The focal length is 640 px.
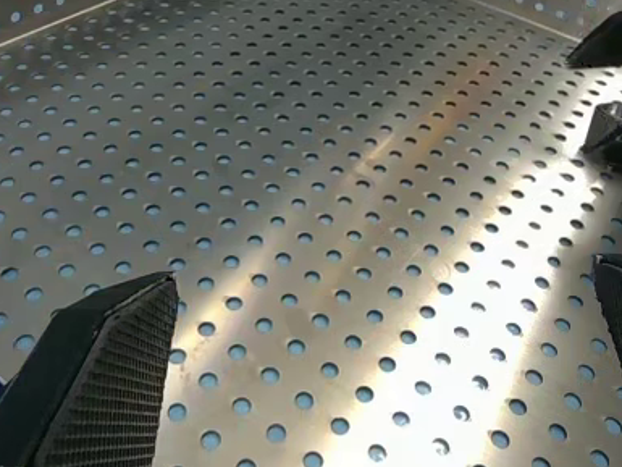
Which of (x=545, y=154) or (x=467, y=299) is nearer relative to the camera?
(x=467, y=299)

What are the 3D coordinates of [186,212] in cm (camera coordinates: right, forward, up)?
(-5.2, 26.6, 0.9)

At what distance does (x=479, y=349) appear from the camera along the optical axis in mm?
235

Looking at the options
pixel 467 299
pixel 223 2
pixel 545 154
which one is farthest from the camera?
pixel 223 2

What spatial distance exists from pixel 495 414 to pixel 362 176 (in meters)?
0.12

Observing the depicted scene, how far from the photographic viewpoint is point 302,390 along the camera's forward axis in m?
0.22

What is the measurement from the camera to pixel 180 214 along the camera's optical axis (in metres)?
0.27

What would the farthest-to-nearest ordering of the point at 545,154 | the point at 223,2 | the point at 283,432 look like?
the point at 223,2, the point at 545,154, the point at 283,432

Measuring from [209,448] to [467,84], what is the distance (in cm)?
24.4

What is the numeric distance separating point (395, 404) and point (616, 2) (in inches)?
12.39

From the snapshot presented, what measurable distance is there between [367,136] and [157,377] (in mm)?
230

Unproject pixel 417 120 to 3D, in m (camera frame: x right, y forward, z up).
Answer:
(0.055, 0.324, 0.058)

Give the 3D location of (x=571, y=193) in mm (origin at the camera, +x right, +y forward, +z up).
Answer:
(124, 300, 19)

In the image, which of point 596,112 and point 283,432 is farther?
point 596,112

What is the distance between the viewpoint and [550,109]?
0.35 meters

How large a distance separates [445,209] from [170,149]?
0.13 m

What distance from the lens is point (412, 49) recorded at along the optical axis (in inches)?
14.60

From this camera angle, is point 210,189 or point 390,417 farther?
point 210,189

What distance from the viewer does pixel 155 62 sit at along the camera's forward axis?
13.26 inches

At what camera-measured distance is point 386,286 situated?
25.0 cm

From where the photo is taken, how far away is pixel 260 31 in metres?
0.37

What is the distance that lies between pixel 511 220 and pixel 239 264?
0.401 feet

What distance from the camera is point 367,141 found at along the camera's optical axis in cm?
31.0
